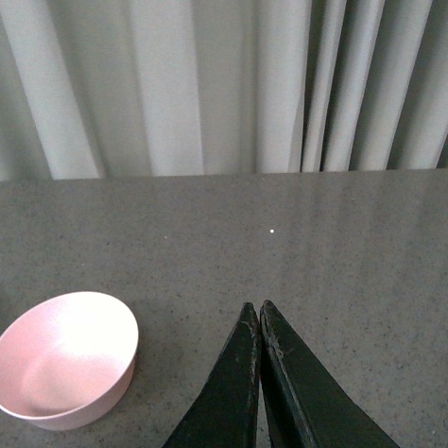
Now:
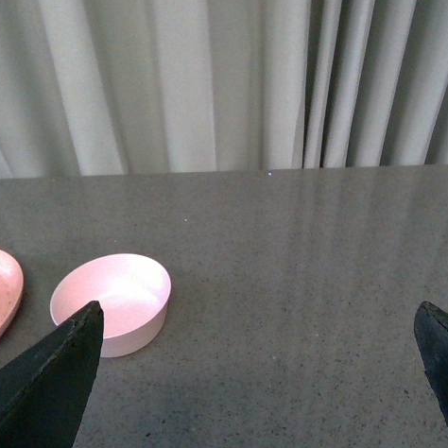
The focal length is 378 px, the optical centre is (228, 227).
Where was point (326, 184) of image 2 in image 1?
[327, 192]
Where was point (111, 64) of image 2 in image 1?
[80, 53]
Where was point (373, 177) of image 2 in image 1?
[380, 183]
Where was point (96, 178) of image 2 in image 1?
[68, 182]
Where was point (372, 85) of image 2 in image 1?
[382, 80]
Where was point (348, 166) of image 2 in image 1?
[351, 170]
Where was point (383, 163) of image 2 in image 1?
[390, 167]
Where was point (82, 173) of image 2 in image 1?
[53, 176]
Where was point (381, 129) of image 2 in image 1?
[390, 130]
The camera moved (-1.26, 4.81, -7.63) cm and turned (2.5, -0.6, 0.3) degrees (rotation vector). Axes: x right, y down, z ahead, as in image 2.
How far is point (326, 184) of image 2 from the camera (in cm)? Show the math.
Match in image 1: (327, 192)
Lens distortion: small
Corrected for the turn = (327, 192) rotated by (-2.5, 0.6, -0.3) degrees = (331, 208)
Parallax in y = 208 - 184 = 24 px
Pixels from centre = 208 - 227 = -19 px
Depth = (focal length * move down - pixels from centre * move ahead) / parallax = (378 * 4.81 - (-19) * (-7.63)) / 24 = (1818.18 - 144.97) / 24 = 1673.21 / 24 = 69.7 cm
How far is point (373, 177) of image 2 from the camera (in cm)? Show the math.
Match in image 1: (380, 183)
Lens distortion: small
Corrected for the turn = (380, 183) rotated by (-2.5, 0.6, -0.3) degrees = (384, 199)
Parallax in y = 199 - 177 = 22 px
Pixels from centre = 199 - 227 = -28 px
Depth = (focal length * move down - pixels from centre * move ahead) / parallax = (378 * 4.81 - (-28) * (-7.63)) / 22 = (1818.18 - 213.64) / 22 = 1604.54 / 22 = 72.9 cm
